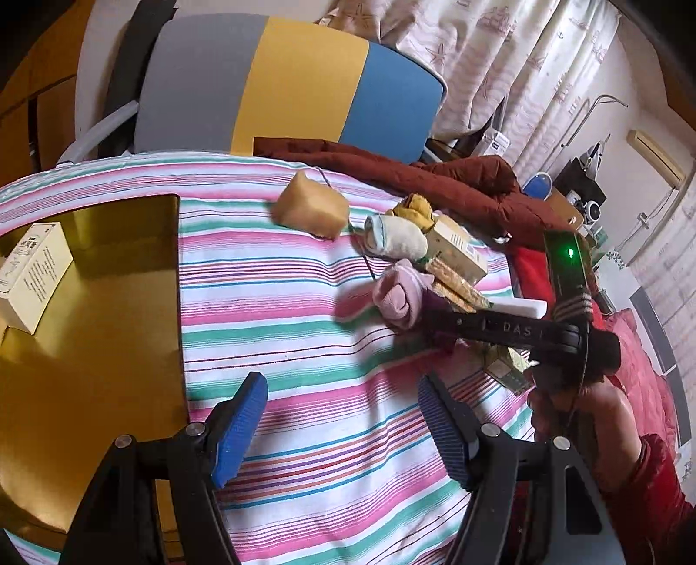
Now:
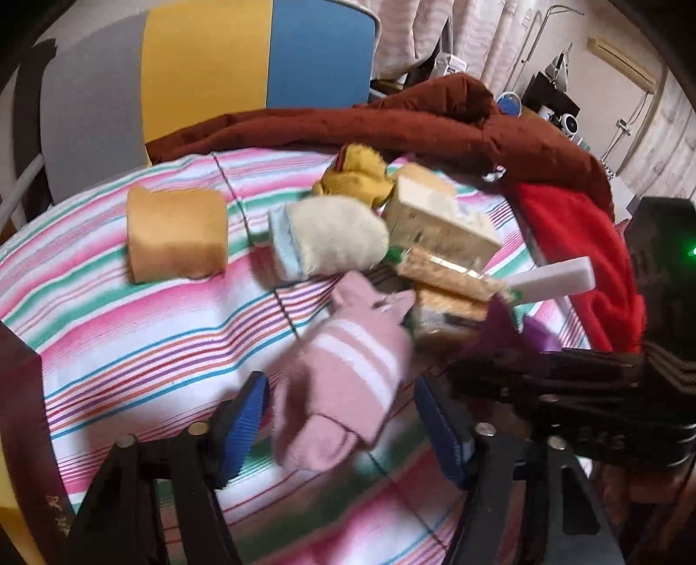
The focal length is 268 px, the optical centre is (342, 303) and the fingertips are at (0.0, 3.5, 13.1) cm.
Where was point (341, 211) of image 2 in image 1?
[408, 227]
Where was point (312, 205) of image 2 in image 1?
[394, 219]
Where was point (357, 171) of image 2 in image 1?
[416, 209]
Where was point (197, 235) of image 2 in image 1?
[334, 213]
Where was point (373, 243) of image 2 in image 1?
[420, 247]
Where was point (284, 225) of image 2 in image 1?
[379, 224]
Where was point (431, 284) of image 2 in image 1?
[442, 280]
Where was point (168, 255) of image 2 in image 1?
[315, 216]
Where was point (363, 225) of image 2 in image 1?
[418, 237]
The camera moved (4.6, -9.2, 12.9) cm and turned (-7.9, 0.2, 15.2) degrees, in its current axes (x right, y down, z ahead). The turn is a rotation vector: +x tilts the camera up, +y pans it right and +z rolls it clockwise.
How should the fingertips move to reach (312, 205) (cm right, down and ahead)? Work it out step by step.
Match in image 1: (394, 219)
Lens distortion: small
Without the rotation = (394, 219) rotated by (7.9, -0.2, -15.2) degrees = (366, 165)
Parallax in x = 366 − 312 = 54 px
Pixels from centre = 366 − 342 = 24 px
Depth = (focal length × move right − pixels from centre × move ahead) / parallax = (268 × 4.6 − 24 × 12.9) / 54 = (1232.8 − 309.6) / 54 = 923.2 / 54 = 17.1 cm
Right of the camera ≈ -2.0 cm
Down from the camera ≈ -6.6 cm
From the fingertips = (right, down, depth) − fingertips = (-2.0, -6.6, 17.1) − (0.0, 3.5, 13.1) = (-2.0, -10.1, 4.0) cm
Is that point where the fingertips would close? no
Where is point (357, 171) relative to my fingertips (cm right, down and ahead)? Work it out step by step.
Match in image 1: (416, 209)
Lens distortion: too large to triangulate
Estimated depth ≈ 19.3 cm
Right of the camera ≈ 1.2 cm
Down from the camera ≈ -10.5 cm
From the fingertips = (right, down, depth) − fingertips = (1.2, -10.5, 19.3) − (0.0, 3.5, 13.1) = (1.2, -14.0, 6.2) cm
Is that point where the fingertips would close? no
